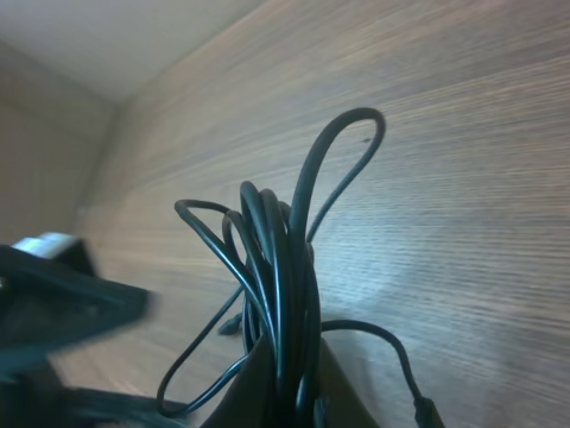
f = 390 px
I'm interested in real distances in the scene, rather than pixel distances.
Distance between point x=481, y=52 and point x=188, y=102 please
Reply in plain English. Best guess: 46.5 centimetres.
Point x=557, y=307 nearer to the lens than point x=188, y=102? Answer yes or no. Yes.
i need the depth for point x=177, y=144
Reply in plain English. Its depth is about 58.2 centimetres.
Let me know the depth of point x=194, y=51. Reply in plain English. Close to 67.8 centimetres.
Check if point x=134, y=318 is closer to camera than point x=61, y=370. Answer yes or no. Yes.
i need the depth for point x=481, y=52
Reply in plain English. 24.8 centimetres or so.
